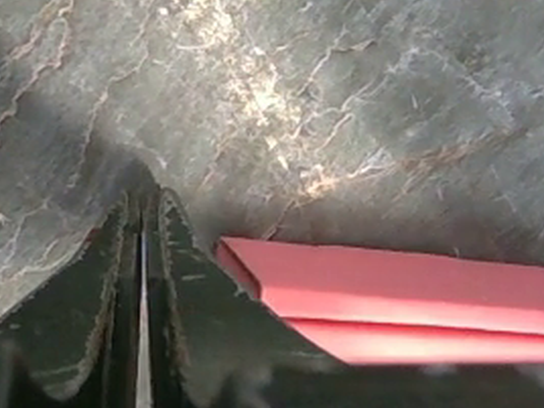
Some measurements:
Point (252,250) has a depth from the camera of 15.7 cm.
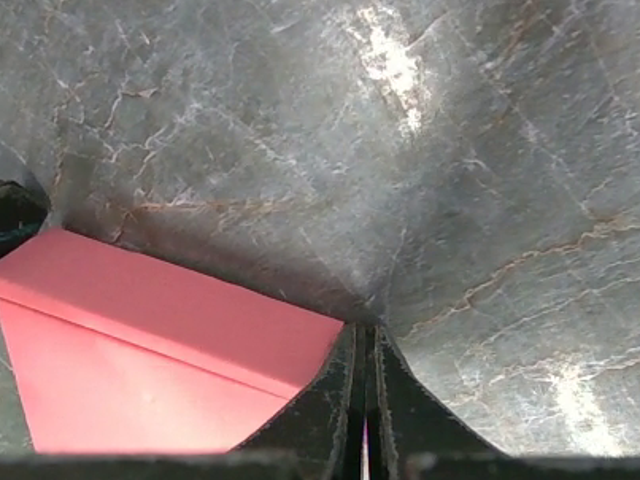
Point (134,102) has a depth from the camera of 13.8 cm.
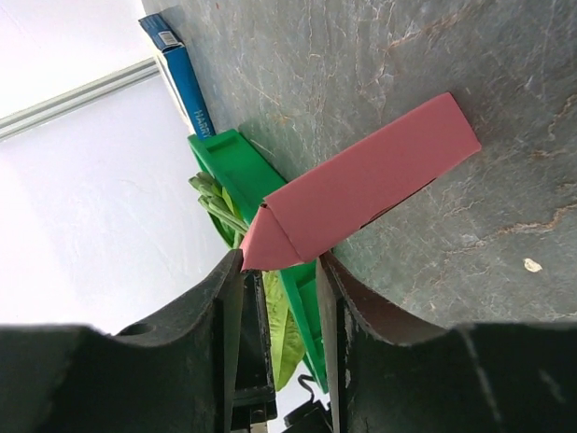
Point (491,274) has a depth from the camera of 16.5 cm.
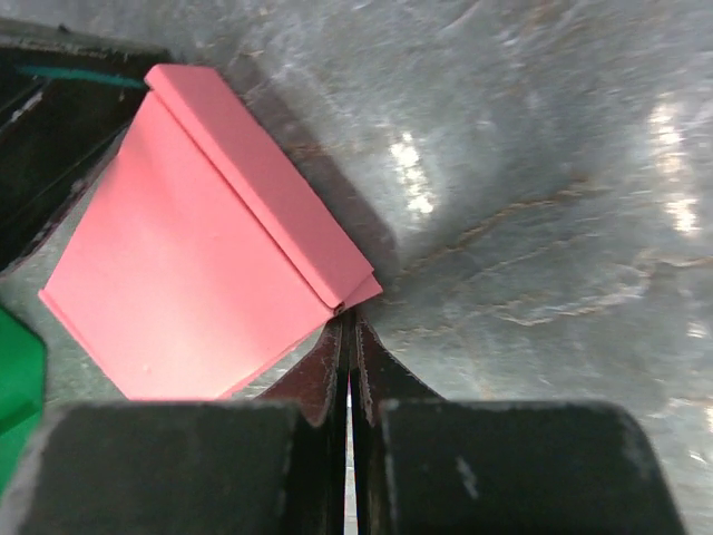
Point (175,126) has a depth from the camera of 11.8 cm.
